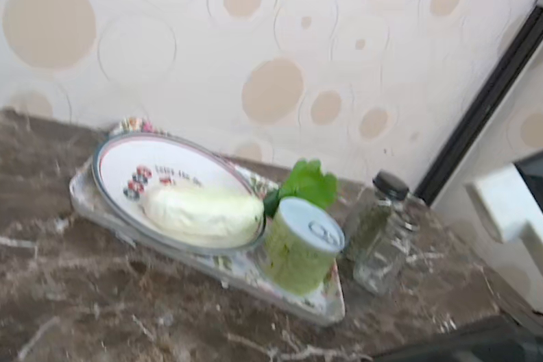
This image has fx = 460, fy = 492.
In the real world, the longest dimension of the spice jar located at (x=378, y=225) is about 0.123 metres.
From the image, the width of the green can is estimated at 0.070 metres.
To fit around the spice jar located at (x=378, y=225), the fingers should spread 0.083 metres.
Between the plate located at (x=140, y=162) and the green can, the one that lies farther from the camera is the plate.
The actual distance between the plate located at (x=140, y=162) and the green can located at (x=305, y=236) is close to 0.207 metres.
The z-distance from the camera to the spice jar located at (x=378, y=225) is 0.539 metres.
